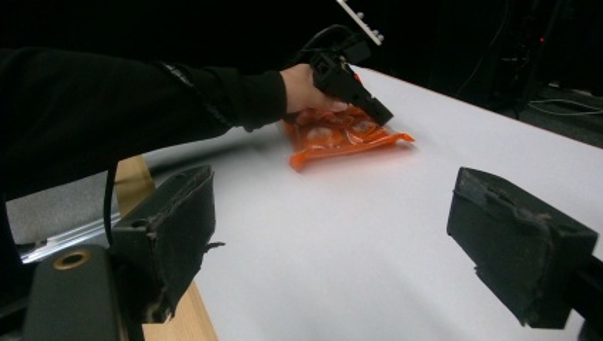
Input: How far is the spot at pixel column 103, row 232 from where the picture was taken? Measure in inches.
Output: 50.2 inches
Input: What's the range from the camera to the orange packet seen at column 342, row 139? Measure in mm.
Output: 427 millimeters
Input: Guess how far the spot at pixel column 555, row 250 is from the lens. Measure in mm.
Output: 62 millimeters
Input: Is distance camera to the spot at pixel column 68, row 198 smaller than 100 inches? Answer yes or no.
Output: yes
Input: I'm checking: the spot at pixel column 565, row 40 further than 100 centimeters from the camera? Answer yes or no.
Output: yes
